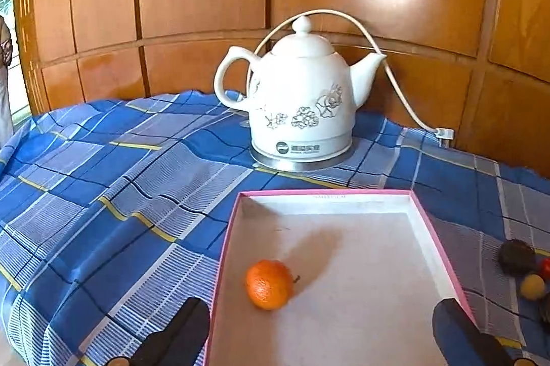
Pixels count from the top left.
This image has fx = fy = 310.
Checking: how far is the blue checked cloth from my camera right now? -> About 0.297 metres
i need the depth for the small orange fruit seen at (270,286) -> About 0.226 metres
How far does the small tan round fruit seen at (532,289) lie from the point of view of this shot? -> About 0.250 metres
Compute the norm of the vector from the white kettle seen at (301,104) to the blue checked cloth seen at (96,220). -> About 0.286 metres
